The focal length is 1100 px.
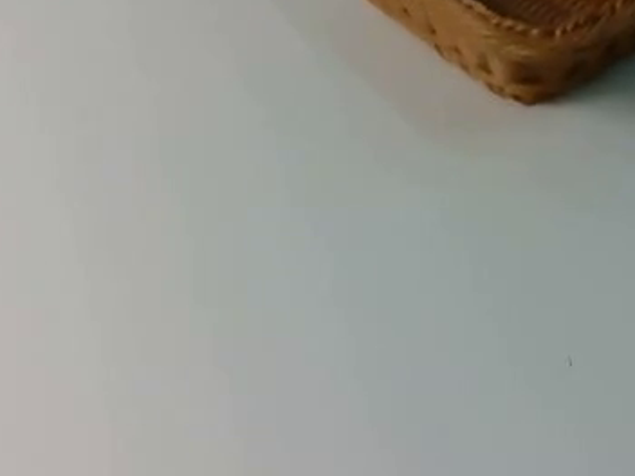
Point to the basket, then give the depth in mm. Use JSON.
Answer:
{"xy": [464, 33], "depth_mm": 540}

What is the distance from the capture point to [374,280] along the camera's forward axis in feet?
1.676

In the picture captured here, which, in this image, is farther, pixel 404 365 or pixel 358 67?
pixel 358 67

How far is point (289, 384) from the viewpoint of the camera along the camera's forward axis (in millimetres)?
479

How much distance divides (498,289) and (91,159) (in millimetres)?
220

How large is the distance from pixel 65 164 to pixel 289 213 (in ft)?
0.396

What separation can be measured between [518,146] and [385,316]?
0.124 meters

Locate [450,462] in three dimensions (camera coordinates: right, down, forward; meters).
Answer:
(0.054, 0.092, 0.448)

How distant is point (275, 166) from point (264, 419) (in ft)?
0.479

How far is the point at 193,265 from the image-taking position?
0.526 m

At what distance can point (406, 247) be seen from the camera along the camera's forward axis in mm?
521

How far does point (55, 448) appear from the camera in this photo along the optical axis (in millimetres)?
470

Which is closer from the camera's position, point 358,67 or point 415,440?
point 415,440

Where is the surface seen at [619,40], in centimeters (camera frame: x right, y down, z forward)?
(15.5, -10.1, 55.9)

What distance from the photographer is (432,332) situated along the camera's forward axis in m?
0.489

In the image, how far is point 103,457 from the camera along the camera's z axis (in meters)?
0.465

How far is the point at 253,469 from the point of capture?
45.4cm
